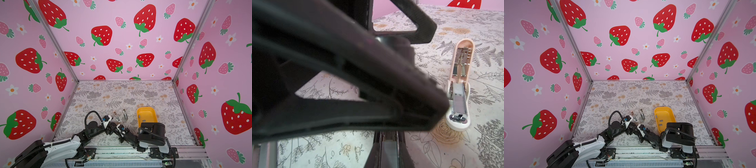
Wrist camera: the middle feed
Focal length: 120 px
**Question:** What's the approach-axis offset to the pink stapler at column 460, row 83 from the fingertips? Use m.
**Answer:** 0.084

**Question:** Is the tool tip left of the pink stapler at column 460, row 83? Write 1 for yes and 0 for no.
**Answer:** 1

